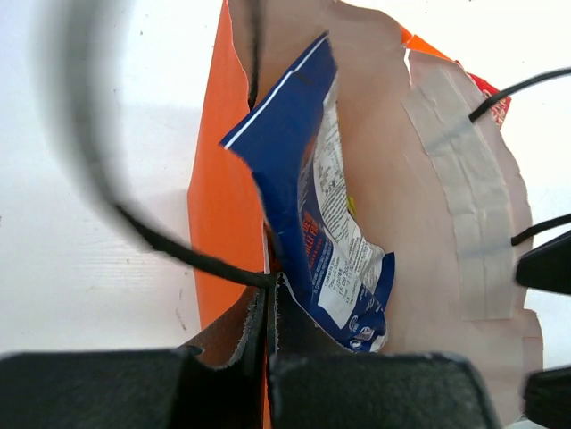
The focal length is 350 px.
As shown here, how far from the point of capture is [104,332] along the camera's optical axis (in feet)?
1.121

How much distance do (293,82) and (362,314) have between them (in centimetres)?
12.4

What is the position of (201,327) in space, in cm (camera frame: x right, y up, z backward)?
(-9.5, -11.5, -36.4)

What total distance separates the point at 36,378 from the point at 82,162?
0.411m

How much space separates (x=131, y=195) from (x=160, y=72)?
16.3 centimetres

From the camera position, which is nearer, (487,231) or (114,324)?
(487,231)

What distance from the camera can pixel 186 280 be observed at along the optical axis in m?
0.373

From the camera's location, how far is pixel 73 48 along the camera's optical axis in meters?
0.412

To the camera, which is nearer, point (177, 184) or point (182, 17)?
point (177, 184)

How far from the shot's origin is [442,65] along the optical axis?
8.13 inches

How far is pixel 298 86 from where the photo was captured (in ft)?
0.401

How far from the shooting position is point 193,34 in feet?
1.492

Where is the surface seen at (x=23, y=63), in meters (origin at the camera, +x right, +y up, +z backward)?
(-0.306, 0.176, -0.393)

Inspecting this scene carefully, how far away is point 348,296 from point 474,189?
116 millimetres

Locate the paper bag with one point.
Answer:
[219, 224]

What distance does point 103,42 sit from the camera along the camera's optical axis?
42.2cm

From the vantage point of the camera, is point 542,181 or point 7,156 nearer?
point 7,156

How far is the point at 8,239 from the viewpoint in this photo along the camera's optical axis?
343 mm
